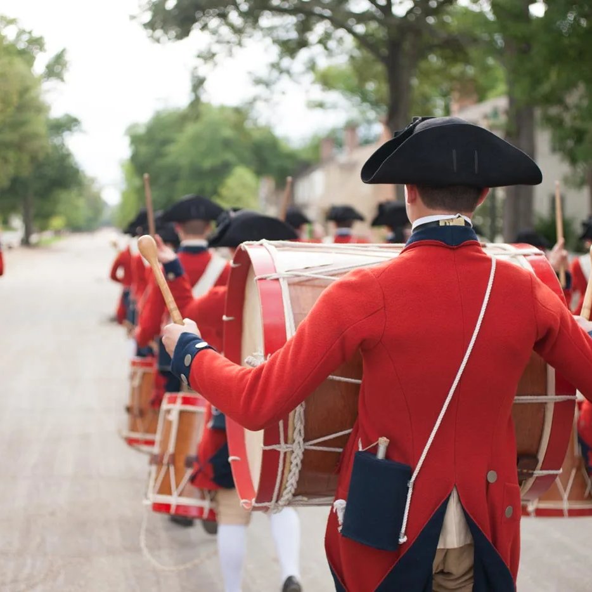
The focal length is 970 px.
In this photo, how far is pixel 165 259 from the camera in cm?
469

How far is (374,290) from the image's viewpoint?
2475 millimetres

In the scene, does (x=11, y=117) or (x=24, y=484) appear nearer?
(x=24, y=484)

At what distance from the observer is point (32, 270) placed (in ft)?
128

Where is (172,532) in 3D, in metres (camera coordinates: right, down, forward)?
(-0.74, 1.42, 5.85)

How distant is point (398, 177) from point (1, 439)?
651 centimetres

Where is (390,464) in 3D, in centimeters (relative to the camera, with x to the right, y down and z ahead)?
(25, 44, 252)

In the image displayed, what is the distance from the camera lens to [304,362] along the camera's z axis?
2465 mm

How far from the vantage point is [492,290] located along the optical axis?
2.56 meters

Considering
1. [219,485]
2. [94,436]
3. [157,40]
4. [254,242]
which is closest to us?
[254,242]

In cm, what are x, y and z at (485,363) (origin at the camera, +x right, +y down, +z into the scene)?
(49, 18, 252)

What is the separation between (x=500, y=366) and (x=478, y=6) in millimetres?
14885

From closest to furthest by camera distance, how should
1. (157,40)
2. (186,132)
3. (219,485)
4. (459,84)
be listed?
(219,485), (157,40), (459,84), (186,132)

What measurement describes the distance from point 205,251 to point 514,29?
8133mm

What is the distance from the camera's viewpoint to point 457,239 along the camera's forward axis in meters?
2.56

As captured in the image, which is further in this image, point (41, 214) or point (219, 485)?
point (41, 214)

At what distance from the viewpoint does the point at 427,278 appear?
99.1 inches

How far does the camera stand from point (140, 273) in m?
8.85

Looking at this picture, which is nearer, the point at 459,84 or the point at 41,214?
the point at 459,84

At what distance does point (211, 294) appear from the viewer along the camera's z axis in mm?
4660

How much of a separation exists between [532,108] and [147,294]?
456 inches

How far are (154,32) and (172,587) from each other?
663 inches

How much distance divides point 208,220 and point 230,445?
2.73 meters
